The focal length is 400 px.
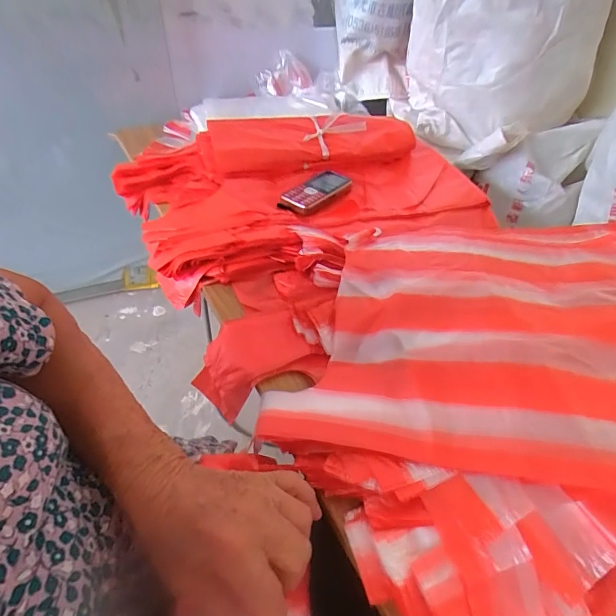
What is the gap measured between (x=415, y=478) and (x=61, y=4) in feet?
3.187

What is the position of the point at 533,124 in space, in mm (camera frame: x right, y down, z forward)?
(438, -357, 784)

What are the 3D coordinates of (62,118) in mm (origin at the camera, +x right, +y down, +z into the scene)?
(-585, -451, 961)

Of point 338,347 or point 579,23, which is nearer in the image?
point 338,347

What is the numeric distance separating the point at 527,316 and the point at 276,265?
296 mm

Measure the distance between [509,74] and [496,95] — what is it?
4.2 cm

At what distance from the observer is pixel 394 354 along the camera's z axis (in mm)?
382

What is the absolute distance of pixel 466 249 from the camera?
0.467 m

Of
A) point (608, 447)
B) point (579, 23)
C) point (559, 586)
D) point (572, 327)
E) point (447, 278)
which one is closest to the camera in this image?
point (559, 586)

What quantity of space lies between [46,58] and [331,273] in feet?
2.781

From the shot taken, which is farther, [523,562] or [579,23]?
[579,23]

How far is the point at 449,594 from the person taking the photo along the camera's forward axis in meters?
0.267

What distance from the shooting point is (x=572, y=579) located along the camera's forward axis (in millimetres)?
270

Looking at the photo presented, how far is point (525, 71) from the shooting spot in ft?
2.218

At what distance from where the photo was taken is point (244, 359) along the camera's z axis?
0.438 meters

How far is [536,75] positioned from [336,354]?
63.8 cm

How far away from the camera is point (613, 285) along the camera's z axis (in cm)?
38.6

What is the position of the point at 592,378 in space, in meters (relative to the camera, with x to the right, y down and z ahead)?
(0.231, 0.057, 0.328)

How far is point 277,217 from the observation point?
563 mm

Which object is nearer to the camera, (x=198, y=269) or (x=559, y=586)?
(x=559, y=586)

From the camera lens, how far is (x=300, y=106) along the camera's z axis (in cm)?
85.3

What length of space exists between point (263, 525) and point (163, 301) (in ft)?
2.924

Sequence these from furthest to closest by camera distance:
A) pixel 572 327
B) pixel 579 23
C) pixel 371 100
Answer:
1. pixel 371 100
2. pixel 579 23
3. pixel 572 327
